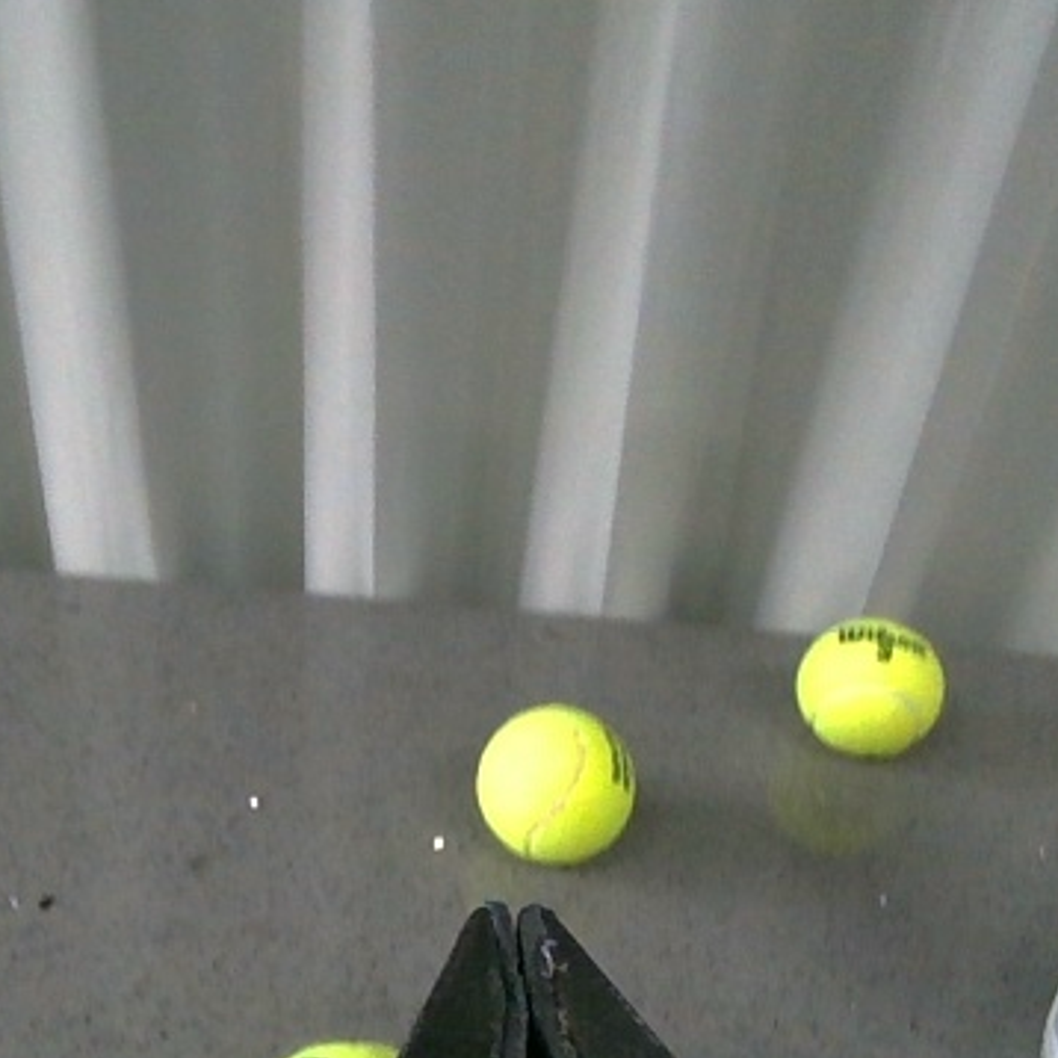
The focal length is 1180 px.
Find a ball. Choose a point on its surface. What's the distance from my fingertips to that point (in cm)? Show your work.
Where the fingertips would meet: at (489, 954), depth: about 10.2 cm
Ball: at (554, 769), depth: about 48.7 cm
Ahead = object depth - fingertip depth = 48.7 - 10.2 = 38.5 cm
Right of the fingertips: about 6.0 cm
Down from the fingertips: about 0.5 cm
Straight-line distance = sqrt(ahead^2 + right^2 + down^2) = sqrt(38.5^2 + 6.0^2 + 0.5^2) = 39.0 cm
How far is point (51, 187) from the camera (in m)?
0.586
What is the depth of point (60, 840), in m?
0.512
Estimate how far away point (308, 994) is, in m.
0.444
